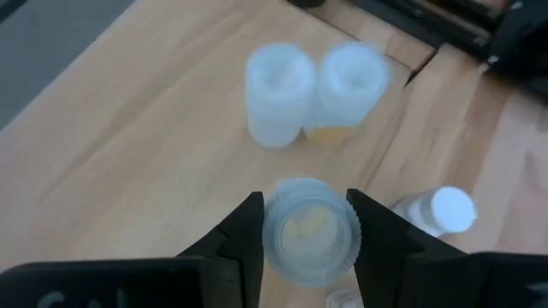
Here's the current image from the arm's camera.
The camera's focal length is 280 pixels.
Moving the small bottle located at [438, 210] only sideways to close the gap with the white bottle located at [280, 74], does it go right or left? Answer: left
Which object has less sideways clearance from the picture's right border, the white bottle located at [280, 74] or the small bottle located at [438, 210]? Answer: the small bottle
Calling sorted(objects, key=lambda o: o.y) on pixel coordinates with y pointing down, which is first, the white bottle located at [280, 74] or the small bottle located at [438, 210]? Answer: the white bottle
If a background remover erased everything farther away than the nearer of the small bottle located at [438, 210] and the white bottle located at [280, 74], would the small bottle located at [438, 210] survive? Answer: no
